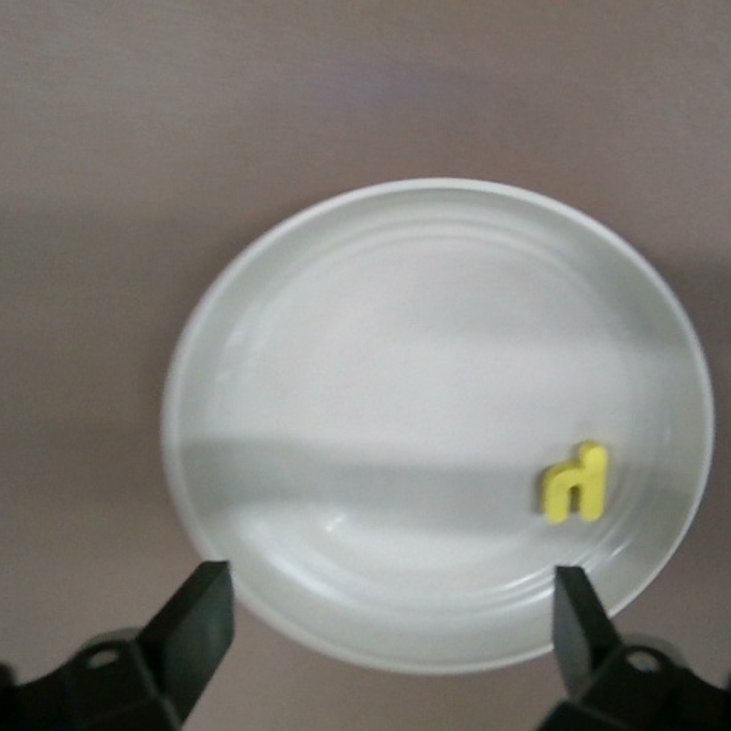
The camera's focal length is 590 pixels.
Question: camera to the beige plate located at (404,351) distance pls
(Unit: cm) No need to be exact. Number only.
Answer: 22

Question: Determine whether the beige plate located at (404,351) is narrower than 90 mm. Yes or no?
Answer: no

